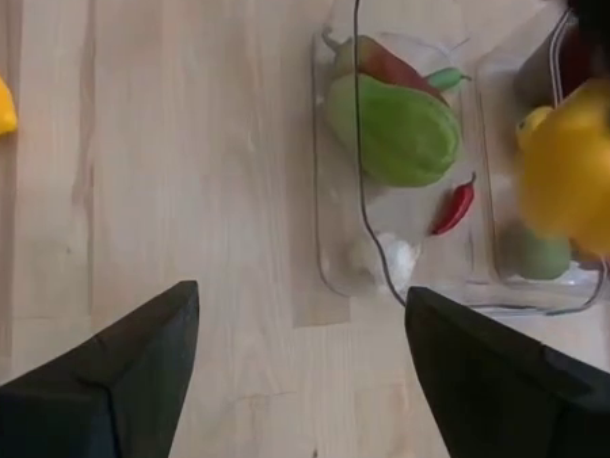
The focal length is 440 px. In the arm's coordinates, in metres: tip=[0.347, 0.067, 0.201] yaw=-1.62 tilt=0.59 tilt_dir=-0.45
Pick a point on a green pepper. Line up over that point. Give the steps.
Green pepper: pixel (393, 126)
Spot straight below the gripper: (206, 304)
Offset right in the picture: about 0.123 m
Offset up in the picture: about 0.125 m
Picture right, in the arm's axes = (cos(yaw), sin(yaw)) = (cos(-1.62), sin(-1.62)) = (-0.049, -0.999)
Picture up, in the arm's axes = (-sin(yaw), cos(yaw)) = (0.999, -0.049)
Move = offset right * picture right + offset up * picture up = 0.123 * (-0.049, -0.999) + 0.125 * (0.999, -0.049) = (0.119, -0.129) m
Goal = tip + move = (0.347, 0.067) + (0.119, -0.129) = (0.466, -0.062) m
Distance to move = sqrt(0.119^2 + (-0.129)^2) = 0.176 m
Already lined up (within 0.02 m)? 0.176 >= 0.02, so no
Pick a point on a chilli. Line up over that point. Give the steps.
Chilli: pixel (454, 205)
Spot straight below the gripper: (206, 304)
Offset right in the picture: about 0.210 m
Offset up in the picture: about 0.085 m
Picture right, in the arm's axes = (cos(yaw), sin(yaw)) = (cos(-1.62), sin(-1.62)) = (-0.049, -0.999)
Picture up, in the arm's axes = (-sin(yaw), cos(yaw)) = (0.999, -0.049)
Move = offset right * picture right + offset up * picture up = 0.210 * (-0.049, -0.999) + 0.085 * (0.999, -0.049) = (0.075, -0.214) m
Goal = tip + move = (0.347, 0.067) + (0.075, -0.214) = (0.422, -0.147) m
Distance to move = sqrt(0.075^2 + (-0.214)^2) = 0.227 m
Already lined up (within 0.02 m)? 0.227 >= 0.02, so no
